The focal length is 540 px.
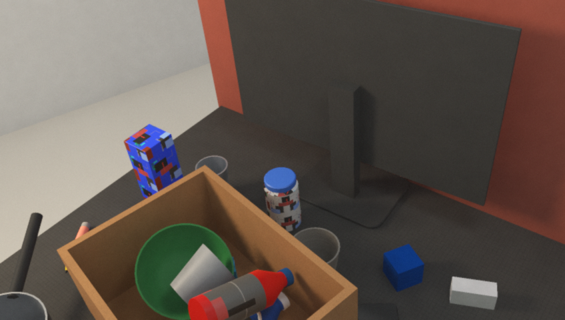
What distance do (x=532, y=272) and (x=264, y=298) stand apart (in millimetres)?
505

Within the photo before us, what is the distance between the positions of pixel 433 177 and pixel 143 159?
557mm

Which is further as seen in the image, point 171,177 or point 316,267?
point 171,177

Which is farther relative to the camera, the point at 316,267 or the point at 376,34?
the point at 376,34

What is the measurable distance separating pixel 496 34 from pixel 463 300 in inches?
17.75

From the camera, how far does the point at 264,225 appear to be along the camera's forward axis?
0.907 metres

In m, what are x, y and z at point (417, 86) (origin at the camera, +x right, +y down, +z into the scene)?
(0.231, -0.126, 0.918)

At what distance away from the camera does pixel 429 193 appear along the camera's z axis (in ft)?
3.795

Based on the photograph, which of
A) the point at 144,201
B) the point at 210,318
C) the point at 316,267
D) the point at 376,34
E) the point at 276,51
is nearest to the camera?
the point at 210,318

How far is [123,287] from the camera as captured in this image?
3.334ft

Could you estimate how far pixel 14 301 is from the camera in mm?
941

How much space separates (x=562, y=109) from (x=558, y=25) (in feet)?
0.473

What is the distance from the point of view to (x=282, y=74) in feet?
3.608

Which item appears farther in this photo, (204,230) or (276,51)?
(276,51)

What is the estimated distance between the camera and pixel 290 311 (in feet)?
3.137

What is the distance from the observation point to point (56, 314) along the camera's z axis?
39.40 inches

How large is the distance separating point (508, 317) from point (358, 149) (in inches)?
16.02

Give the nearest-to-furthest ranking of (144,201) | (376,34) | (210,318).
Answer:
(210,318)
(376,34)
(144,201)

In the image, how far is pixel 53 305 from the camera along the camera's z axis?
101.7 cm

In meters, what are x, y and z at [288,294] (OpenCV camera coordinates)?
(0.012, 0.244, 0.975)

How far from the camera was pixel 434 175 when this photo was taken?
1011 millimetres

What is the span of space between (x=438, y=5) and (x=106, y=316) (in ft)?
2.384

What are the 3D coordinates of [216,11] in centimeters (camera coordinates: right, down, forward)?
(-15.7, -35.5, 128.1)
